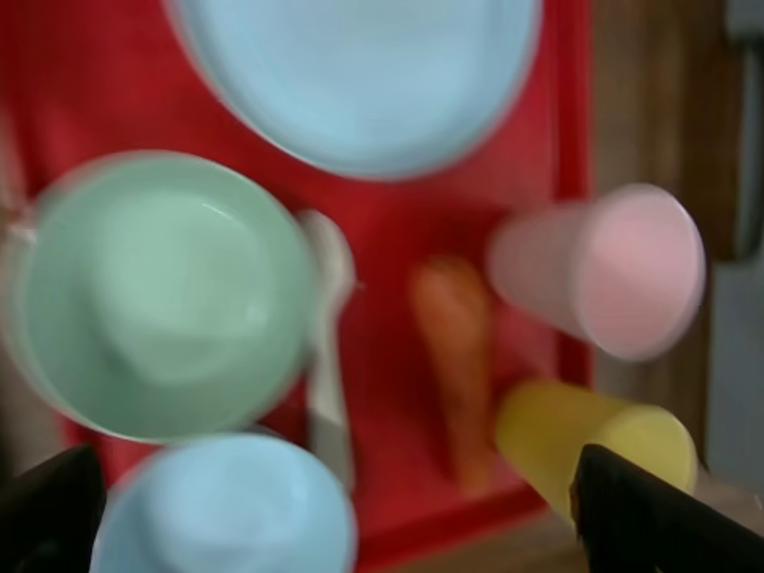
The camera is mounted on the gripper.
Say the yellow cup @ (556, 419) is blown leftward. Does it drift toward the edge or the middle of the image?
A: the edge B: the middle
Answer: B
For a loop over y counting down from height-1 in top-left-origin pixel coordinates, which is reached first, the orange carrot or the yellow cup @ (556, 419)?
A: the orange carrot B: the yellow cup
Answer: B
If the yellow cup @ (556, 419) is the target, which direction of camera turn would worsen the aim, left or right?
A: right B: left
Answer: B
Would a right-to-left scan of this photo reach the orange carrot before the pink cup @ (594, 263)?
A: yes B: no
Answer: B
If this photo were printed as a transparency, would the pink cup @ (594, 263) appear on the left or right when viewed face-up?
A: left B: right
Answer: B
